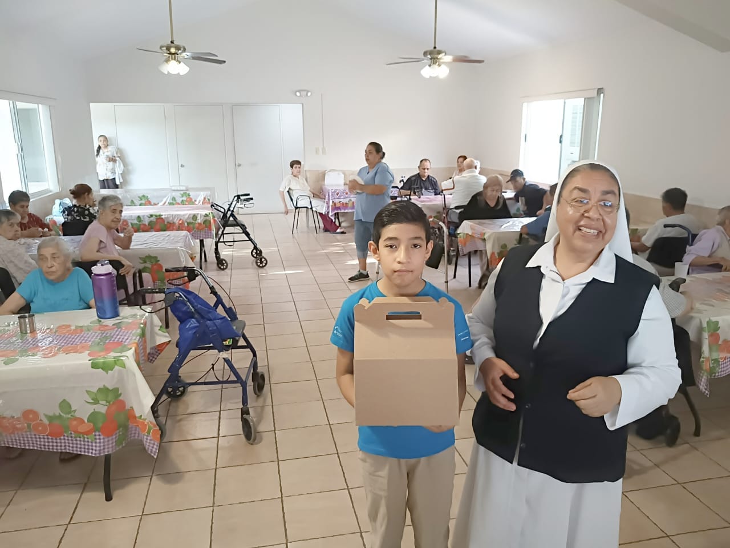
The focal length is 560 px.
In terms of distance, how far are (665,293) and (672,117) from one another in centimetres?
330

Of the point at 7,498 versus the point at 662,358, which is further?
the point at 7,498

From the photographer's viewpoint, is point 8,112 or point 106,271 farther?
point 8,112

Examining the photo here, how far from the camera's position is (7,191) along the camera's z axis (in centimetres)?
589

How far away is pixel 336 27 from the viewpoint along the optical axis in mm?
9211

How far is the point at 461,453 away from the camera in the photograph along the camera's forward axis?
263cm

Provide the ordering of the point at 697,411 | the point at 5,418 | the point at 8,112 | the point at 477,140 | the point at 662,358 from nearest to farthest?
the point at 662,358 < the point at 5,418 < the point at 697,411 < the point at 8,112 < the point at 477,140

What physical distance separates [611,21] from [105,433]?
584 cm

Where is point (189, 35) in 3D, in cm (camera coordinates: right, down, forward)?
(-278, -377, 888)

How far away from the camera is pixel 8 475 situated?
2541 mm

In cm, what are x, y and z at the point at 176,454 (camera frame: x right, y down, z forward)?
(-90, 86, 268)

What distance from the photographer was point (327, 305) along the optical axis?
4.93 metres

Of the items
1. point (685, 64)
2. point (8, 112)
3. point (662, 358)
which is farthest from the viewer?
point (8, 112)

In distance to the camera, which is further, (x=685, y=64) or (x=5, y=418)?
(x=685, y=64)

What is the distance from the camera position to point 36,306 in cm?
280

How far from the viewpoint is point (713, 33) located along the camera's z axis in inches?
156

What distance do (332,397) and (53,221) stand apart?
414 centimetres

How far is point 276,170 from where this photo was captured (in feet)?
33.2

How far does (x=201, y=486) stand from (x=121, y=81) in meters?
8.12

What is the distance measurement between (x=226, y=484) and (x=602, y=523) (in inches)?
63.6

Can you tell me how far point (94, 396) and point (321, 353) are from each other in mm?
1813

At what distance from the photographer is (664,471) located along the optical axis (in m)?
2.52

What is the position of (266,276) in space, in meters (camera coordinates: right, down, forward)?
(-1.04, 0.03, 5.96)
